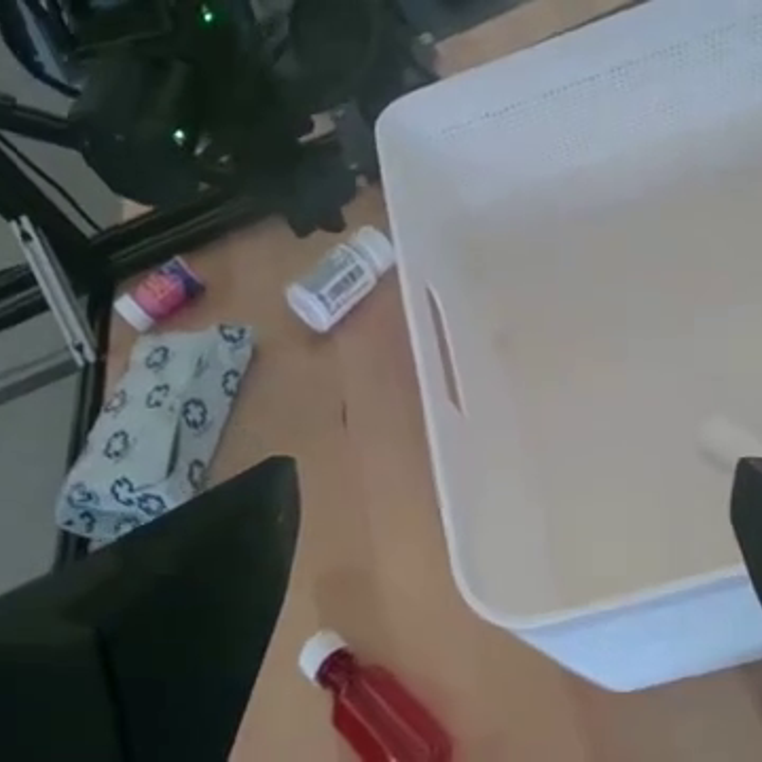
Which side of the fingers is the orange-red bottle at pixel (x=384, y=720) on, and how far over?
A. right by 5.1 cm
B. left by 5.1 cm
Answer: B.
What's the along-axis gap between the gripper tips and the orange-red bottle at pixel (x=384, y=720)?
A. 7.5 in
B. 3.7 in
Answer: A.
